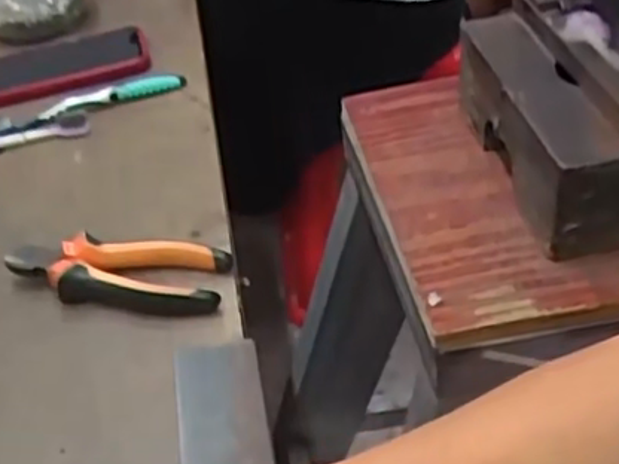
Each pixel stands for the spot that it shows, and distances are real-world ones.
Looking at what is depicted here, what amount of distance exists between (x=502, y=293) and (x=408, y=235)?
3.42 inches

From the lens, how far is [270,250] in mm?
1448

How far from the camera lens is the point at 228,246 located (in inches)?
22.71

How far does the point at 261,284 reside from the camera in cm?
148.5

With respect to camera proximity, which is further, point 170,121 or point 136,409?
point 170,121

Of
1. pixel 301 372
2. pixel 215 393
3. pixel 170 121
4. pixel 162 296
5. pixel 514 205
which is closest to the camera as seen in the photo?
pixel 215 393

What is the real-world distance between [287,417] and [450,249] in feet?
1.730

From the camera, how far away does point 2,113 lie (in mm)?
731

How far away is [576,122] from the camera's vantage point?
0.576m

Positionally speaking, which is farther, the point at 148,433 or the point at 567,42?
the point at 567,42

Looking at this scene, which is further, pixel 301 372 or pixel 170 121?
pixel 301 372

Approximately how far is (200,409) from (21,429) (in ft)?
0.363

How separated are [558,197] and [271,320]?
1007 mm

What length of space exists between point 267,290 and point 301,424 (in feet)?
1.485

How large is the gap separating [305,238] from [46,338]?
889 millimetres

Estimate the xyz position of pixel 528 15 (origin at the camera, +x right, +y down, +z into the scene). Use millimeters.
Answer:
(174, -172, 693)

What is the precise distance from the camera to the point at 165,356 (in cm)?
50.9

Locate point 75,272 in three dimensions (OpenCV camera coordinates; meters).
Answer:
(-0.153, 0.027, 0.541)

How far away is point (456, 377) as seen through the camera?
1.898 feet

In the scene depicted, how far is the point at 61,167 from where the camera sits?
671 millimetres

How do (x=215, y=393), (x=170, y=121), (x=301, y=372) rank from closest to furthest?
(x=215, y=393) < (x=170, y=121) < (x=301, y=372)

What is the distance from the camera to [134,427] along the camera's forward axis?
1.567ft

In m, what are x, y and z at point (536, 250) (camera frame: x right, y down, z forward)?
(0.156, 0.013, 0.596)
